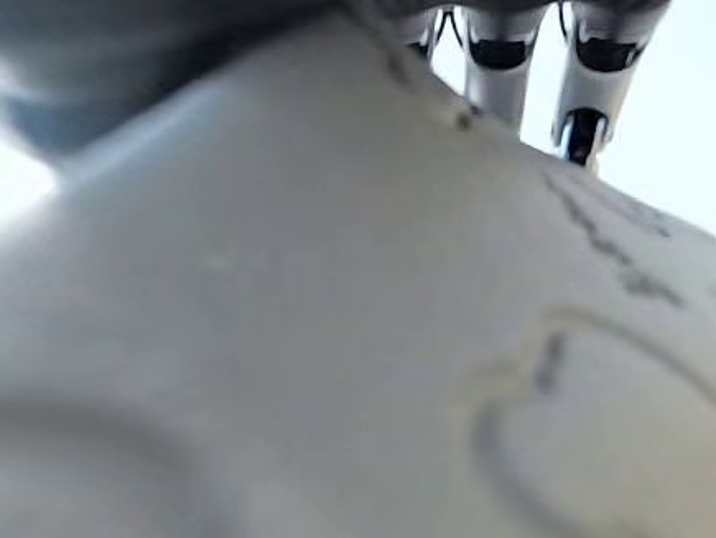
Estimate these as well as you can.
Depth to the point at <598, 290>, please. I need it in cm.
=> 6.6cm
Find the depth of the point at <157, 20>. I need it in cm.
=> 5.0cm
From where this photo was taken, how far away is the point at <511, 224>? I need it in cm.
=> 6.4cm
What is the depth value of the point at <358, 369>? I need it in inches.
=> 1.9in
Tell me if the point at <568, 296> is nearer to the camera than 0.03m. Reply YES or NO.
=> NO
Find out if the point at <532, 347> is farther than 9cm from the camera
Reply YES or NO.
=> NO
